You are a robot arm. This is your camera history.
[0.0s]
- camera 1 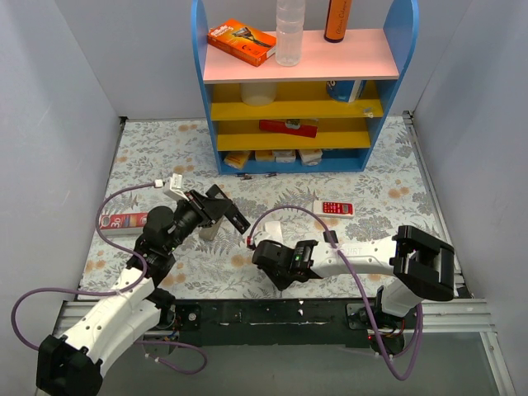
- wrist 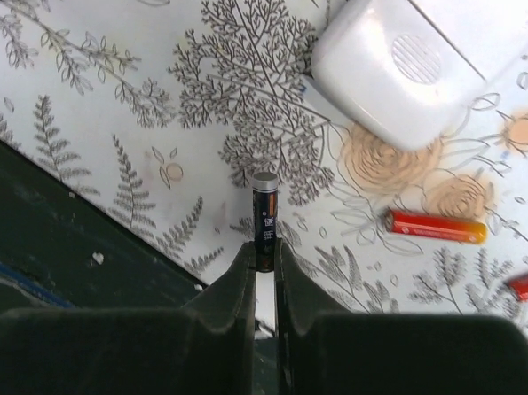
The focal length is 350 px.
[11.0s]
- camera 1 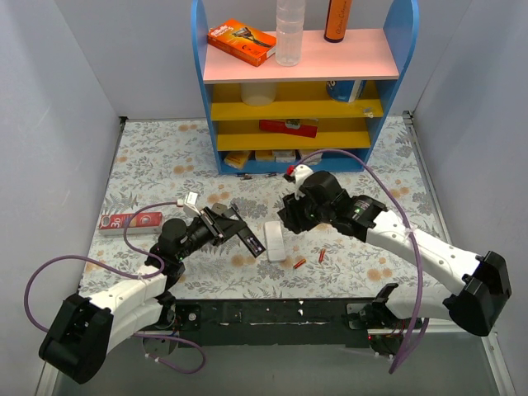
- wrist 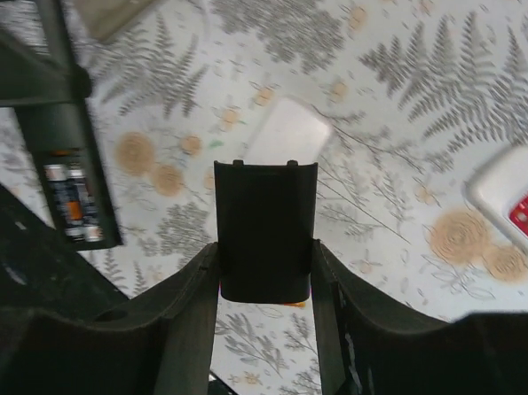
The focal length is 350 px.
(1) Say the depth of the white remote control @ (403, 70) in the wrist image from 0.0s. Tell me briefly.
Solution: Looks like 11.2 cm.
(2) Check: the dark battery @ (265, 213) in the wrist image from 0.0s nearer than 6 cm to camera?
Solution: Nope.
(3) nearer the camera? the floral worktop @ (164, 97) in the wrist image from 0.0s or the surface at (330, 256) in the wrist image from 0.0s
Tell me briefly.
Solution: That would be the floral worktop @ (164, 97) in the wrist image from 0.0s.
